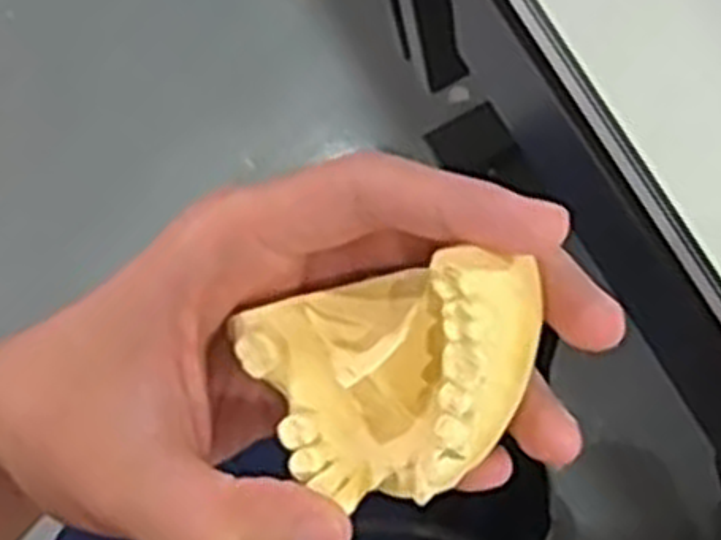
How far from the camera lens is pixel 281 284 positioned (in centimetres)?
27.8

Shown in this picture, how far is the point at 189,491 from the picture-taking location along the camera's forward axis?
0.253 metres

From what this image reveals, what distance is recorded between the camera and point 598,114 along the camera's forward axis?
0.349 metres

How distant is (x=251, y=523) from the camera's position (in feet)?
0.810

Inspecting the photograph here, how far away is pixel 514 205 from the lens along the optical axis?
239 mm

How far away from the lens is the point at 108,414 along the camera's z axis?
0.892 feet

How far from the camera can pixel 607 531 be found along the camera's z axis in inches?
44.60

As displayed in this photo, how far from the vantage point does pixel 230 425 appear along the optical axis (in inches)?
12.36

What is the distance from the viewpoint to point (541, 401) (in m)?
0.264
